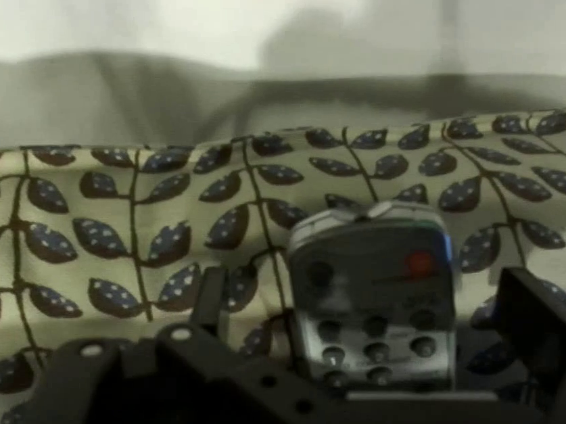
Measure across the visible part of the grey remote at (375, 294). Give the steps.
Real size ≈ 4.7 cm
Endpoints: (293, 297), (455, 292)
Size in pixels = √((455 - 293)² + (297 - 292)²) = 162 px
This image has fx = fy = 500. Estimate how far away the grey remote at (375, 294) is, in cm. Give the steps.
Depth = focal length × real size / size in pixels = 500 × 4.7 / 162 = 14.5 cm
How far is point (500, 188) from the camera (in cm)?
18.5
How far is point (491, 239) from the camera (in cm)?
17.7
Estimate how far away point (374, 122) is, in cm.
27.2
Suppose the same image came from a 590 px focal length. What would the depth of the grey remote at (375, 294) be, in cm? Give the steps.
Depth = focal length × real size / size in pixels = 590 × 4.7 / 162 = 17.1 cm
